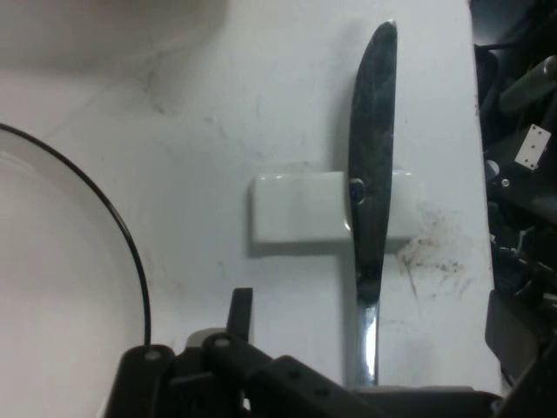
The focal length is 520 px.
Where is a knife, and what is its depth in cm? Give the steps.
Location: (370, 173)
Opposite edges: (346, 202), (390, 203)
Size in the image = √((390 - 346)² + (203 - 202)²) = 44 px
True size ≈ 1.8 cm
Depth = focal length · true size / size in the image = 520 · 1.8 / 44 = 21.3 cm
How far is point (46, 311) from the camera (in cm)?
23.1
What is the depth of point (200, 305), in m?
0.233
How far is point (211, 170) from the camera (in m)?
0.238
